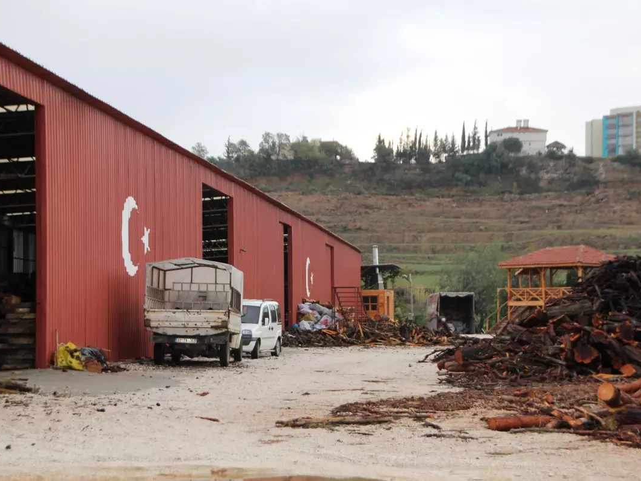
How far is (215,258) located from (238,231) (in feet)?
31.1

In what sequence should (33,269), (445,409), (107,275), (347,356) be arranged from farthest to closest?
(33,269) > (347,356) > (107,275) > (445,409)

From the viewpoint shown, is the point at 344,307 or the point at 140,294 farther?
the point at 344,307

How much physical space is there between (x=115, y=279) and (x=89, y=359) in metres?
3.61

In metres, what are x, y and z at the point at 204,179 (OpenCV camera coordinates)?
(-4.12, -2.16, 28.15)

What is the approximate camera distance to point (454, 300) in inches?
1908

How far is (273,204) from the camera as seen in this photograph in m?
37.8

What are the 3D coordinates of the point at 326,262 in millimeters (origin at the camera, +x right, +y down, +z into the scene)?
(384, 1383, 50561)

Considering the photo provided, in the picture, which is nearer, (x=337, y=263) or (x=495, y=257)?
(x=337, y=263)

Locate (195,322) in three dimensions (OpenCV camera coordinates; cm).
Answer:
(-314, 207, 1986)

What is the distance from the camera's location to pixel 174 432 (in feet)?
31.7

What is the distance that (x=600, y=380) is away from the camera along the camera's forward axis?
1403 centimetres

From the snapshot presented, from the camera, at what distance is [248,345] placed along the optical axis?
2456cm

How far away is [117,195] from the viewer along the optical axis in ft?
69.8

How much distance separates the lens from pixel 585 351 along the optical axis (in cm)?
1511

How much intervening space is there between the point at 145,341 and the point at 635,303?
13383 mm

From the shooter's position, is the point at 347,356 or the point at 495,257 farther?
the point at 495,257

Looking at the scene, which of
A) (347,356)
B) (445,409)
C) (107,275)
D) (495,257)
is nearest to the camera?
(445,409)

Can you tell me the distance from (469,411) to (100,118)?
13564mm

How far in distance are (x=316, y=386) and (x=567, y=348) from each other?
4.94 meters

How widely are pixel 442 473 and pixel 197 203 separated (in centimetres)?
2129

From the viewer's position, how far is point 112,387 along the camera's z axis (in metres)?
14.7

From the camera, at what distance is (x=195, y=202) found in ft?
89.2
